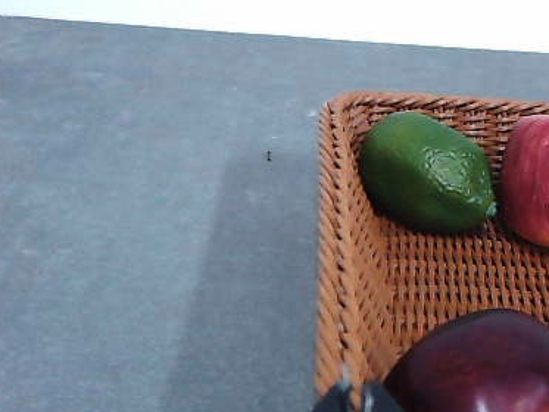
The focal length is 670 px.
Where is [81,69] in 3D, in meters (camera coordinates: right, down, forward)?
(-0.163, -0.116, 0.611)

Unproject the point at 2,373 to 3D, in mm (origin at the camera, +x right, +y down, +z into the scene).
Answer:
(-112, 70, 294)

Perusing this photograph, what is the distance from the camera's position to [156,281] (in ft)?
1.147

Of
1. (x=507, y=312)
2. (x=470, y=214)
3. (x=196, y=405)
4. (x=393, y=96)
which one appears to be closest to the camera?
(x=507, y=312)

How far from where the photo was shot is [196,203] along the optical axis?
417mm

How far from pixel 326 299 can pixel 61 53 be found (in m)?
0.492

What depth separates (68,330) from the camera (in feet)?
1.040

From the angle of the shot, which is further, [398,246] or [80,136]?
[80,136]

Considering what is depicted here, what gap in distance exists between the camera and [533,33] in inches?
27.51

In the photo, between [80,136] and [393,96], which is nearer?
[393,96]

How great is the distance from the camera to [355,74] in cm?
63.2

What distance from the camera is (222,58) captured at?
65.6 centimetres

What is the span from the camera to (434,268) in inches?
13.39

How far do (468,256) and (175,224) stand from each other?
0.550 ft

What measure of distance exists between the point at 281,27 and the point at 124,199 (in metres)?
0.363

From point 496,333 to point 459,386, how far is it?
0.079 feet

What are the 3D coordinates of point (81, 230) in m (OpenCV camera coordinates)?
(-0.106, 0.014, 0.389)

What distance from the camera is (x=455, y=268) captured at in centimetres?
34.0

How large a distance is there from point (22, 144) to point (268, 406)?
29.0 cm

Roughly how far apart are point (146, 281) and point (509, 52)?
52.4 cm

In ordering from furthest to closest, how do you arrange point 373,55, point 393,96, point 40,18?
point 40,18, point 373,55, point 393,96

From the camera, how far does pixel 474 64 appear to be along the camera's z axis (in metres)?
0.669

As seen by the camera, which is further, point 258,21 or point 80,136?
point 258,21
